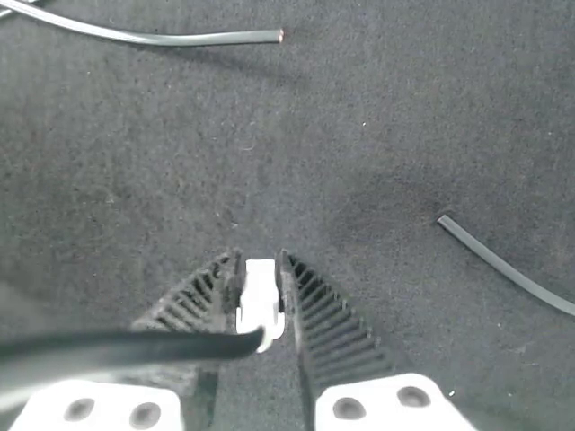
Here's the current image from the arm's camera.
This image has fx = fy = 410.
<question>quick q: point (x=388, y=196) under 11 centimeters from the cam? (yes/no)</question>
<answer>no</answer>
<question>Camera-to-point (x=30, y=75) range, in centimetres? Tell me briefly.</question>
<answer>Estimated at 18.0 centimeters.</answer>
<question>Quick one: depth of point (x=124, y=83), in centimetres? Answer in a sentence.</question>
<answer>It's roughly 17.9 centimeters from the lens.</answer>
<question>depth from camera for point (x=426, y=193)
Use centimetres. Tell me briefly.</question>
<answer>17.8 centimeters.</answer>
